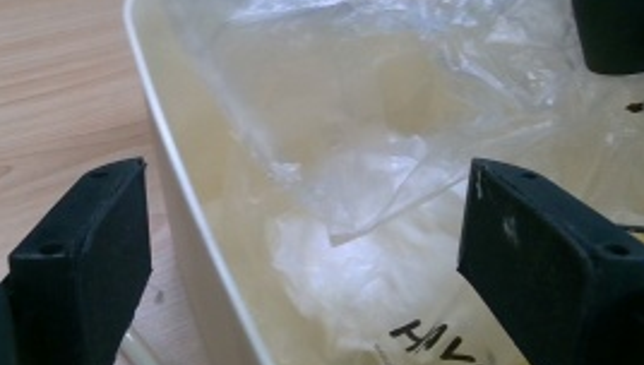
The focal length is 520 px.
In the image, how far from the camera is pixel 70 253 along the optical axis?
2.31 inches

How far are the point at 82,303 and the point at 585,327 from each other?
60 mm

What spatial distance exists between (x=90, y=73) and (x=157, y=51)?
0.177 meters

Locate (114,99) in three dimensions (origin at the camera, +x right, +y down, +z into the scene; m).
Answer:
(-0.127, -0.051, 0.305)

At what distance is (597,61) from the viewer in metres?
0.143

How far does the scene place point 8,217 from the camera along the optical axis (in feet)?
0.818

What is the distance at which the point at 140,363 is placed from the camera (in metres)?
0.224

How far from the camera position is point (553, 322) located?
72mm

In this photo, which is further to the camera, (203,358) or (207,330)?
(203,358)

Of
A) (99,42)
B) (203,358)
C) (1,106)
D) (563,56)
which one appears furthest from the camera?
(99,42)

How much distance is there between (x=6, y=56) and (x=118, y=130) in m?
0.098

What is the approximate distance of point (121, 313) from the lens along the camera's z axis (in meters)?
0.074

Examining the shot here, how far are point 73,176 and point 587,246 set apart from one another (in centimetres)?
26.4

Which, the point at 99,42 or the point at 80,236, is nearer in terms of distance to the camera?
the point at 80,236

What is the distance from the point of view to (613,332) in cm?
6.6

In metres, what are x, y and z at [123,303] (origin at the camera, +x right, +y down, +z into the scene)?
(-0.030, 0.018, 0.075)

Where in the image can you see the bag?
(368, 118)

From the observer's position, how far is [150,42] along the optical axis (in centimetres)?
16.0
